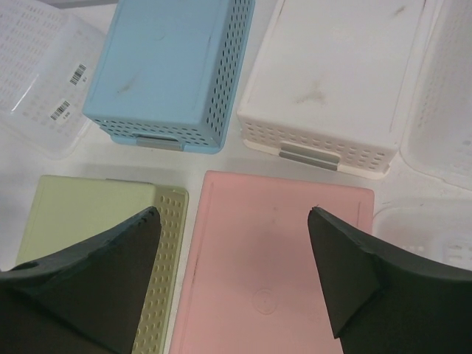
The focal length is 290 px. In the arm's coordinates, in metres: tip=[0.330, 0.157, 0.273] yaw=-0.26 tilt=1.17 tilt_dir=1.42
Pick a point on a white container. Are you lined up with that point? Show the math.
White container: pixel (327, 99)
Going straight down, the gripper lands at: (274, 237)
Gap right in the image ≈ 0.067 m
Gap up in the image ≈ 0.154 m
Image right, in the arm's axes = (cos(yaw), sin(yaw)) = (cos(-0.26), sin(-0.26)) = (0.966, -0.257)
Image up, in the arm's axes = (-sin(yaw), cos(yaw)) = (0.257, 0.966)
Move = gap right × image right + gap up × image up = 0.067 × (0.966, -0.257) + 0.154 × (0.257, 0.966) = (0.104, 0.132) m
New position = tip + move = (0.330, 0.157) + (0.104, 0.132) = (0.434, 0.289) m
Distance to move = √(0.104² + 0.132²) = 0.168 m
Lined up (within 0.02 m)? 0.168 ≥ 0.02, so no
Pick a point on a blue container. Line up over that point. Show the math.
Blue container: pixel (163, 88)
Going straight down, the gripper lands at: (274, 237)
Gap right in the image ≈ -0.143 m
Gap up in the image ≈ 0.201 m
Image right, in the arm's axes = (cos(yaw), sin(yaw)) = (cos(-0.26), sin(-0.26)) = (0.966, -0.257)
Image up, in the arm's axes = (-sin(yaw), cos(yaw)) = (0.257, 0.966)
Move = gap right × image right + gap up × image up = -0.143 × (0.966, -0.257) + 0.201 × (0.257, 0.966) = (-0.086, 0.231) m
New position = tip + move = (0.330, 0.157) + (-0.086, 0.231) = (0.244, 0.388) m
Distance to move = √((-0.086)² + 0.231²) = 0.246 m
Lined up already (within 0.02 m)? 0.246 ≥ 0.02, so no
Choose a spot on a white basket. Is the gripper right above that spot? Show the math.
White basket: pixel (436, 147)
Going straight down, the gripper lands at: (274, 237)
Gap right in the image ≈ 0.186 m
Gap up in the image ≈ 0.102 m
Image right, in the arm's axes = (cos(yaw), sin(yaw)) = (cos(-0.26), sin(-0.26)) = (0.966, -0.257)
Image up, in the arm's axes = (-sin(yaw), cos(yaw)) = (0.257, 0.966)
Move = gap right × image right + gap up × image up = 0.186 × (0.966, -0.257) + 0.102 × (0.257, 0.966) = (0.206, 0.051) m
New position = tip + move = (0.330, 0.157) + (0.206, 0.051) = (0.536, 0.208) m
Distance to move = √(0.206² + 0.051²) = 0.212 m
Lined up (within 0.02 m)? 0.212 ≥ 0.02, so no
